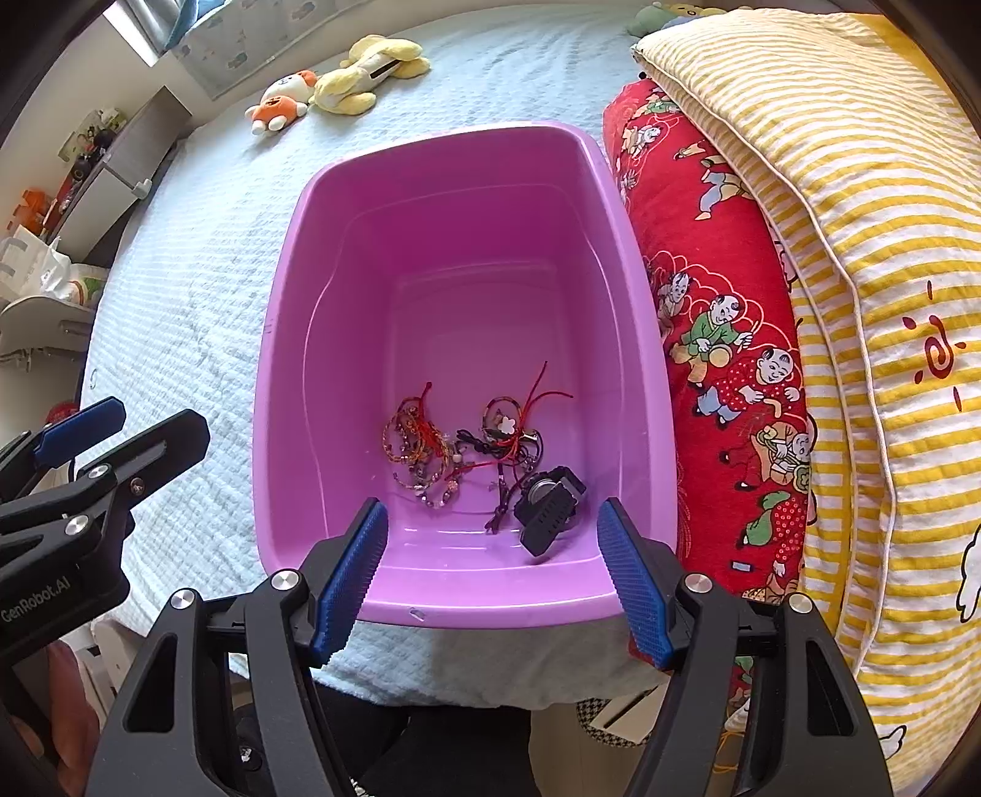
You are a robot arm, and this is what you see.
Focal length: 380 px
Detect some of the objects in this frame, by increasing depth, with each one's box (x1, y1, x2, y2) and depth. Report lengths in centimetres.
- red patterned pillow: [604, 79, 811, 601]; 19.0 cm
- red string bracelet: [448, 360, 574, 478]; 37.1 cm
- purple plastic tub: [253, 123, 676, 628]; 40.7 cm

